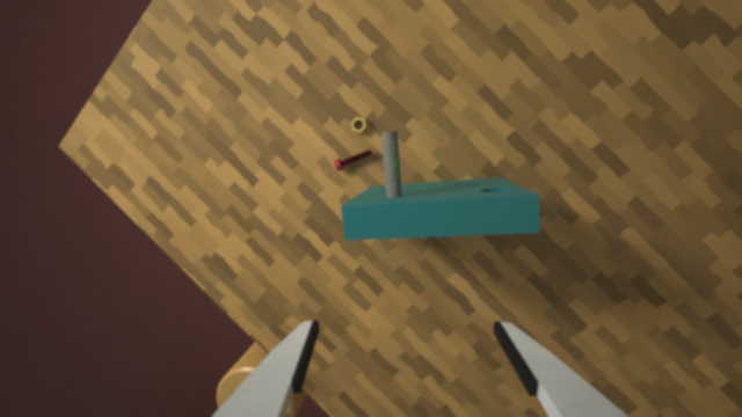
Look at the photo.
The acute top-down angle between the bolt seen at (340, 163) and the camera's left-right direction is 21 deg.
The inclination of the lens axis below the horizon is 76 deg.
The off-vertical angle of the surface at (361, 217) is 90 deg.
